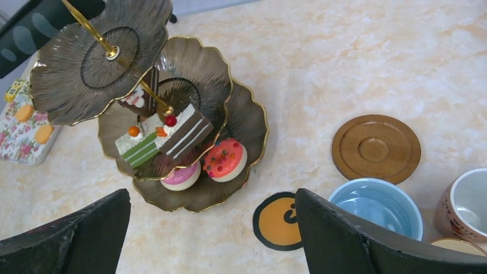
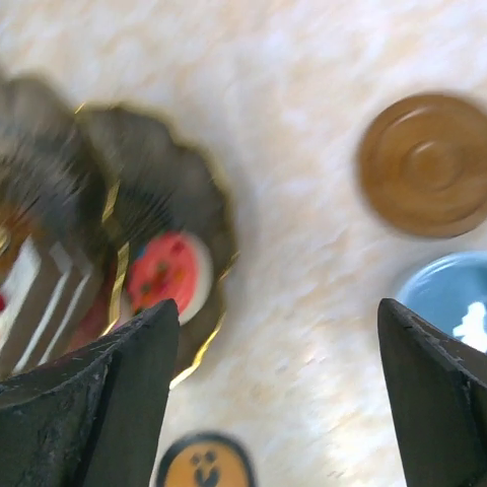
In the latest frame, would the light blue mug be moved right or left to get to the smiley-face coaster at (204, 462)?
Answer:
Left.
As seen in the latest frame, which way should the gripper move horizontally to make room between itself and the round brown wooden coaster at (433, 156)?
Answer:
Left.
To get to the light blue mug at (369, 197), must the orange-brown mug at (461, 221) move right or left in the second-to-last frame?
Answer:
Left.
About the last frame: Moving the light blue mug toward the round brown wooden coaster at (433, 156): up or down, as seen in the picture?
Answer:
Up.
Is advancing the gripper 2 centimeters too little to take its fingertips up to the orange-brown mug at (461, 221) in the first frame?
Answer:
Yes.
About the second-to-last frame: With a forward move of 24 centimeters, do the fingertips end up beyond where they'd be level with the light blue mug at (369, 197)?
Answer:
Yes.
